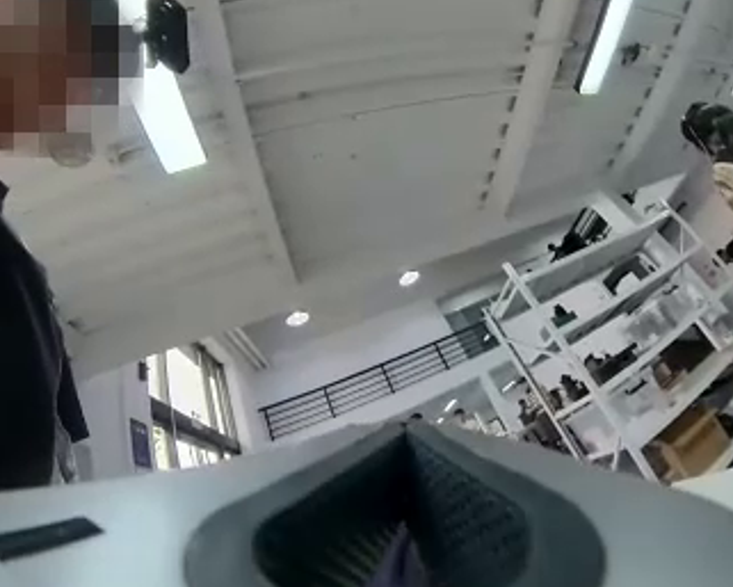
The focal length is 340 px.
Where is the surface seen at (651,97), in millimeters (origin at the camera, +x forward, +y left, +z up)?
(2755, -3234, 2193)

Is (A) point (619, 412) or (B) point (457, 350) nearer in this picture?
(A) point (619, 412)

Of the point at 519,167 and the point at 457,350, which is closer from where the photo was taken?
the point at 519,167

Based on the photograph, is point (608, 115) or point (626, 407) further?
point (608, 115)

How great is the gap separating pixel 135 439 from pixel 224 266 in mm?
2062

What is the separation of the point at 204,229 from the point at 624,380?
9.856 feet

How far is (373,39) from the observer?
1665 millimetres

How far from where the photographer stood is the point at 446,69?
1961 mm

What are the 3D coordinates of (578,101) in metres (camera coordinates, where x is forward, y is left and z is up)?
(2.562, -1.980, 1.785)

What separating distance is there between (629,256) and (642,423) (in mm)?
2279

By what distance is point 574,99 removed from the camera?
251.4 centimetres

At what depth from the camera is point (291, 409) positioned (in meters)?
8.25

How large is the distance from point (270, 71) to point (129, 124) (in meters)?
0.81

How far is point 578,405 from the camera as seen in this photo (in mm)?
2034

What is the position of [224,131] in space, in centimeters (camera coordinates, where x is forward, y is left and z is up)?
(181.9, 84.4, 92.3)

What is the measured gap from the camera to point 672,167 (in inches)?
165.31

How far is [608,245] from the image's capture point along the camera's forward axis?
99.67 inches

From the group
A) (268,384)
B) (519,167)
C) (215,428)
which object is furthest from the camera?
(268,384)

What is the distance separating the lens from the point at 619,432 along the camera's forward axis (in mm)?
1683

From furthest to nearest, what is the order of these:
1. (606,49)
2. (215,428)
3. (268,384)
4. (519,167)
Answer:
(268,384)
(215,428)
(519,167)
(606,49)

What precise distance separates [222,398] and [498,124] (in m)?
7.36

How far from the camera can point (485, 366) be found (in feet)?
28.38

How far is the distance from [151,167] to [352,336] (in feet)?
25.07
